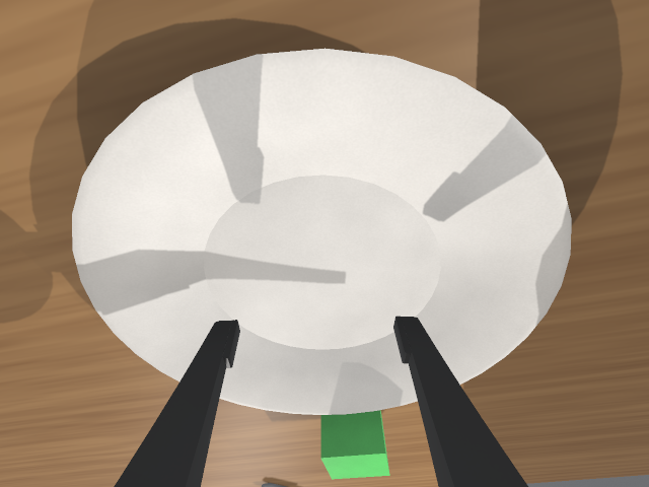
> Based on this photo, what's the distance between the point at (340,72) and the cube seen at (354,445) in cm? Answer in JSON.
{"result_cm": 19.4}
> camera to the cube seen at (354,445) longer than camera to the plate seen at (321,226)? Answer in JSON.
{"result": true}
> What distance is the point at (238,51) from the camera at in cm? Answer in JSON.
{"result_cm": 9.2}
